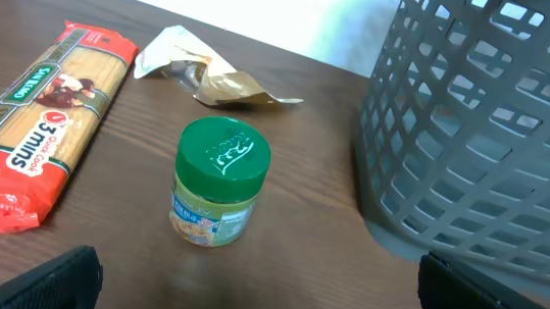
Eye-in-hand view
Please estimate how far the long red pasta packet at 2,169 lies ahead of the gripper tips along its pointing axis. A rough figure will do. Say it as you would aloud. One hundred thirty-two millimetres
Left of the end effector or right of it, where's the beige packet at 177,55? Left
Is the green-lidded jar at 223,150 right of the gripper or left of it? Left
Forward distance along the tool axis, fingertips to the beige packet at 177,55? A rough figure will do. Say it as you would aloud. Three hundred forty-four millimetres
Can you see if the long red pasta packet at 2,169 is left of the fingertips? Return a boolean. True
What's the remaining forward stroke to the green-lidded jar? A rough figure will do. Say it as you would aloud. One hundred thirty-four millimetres
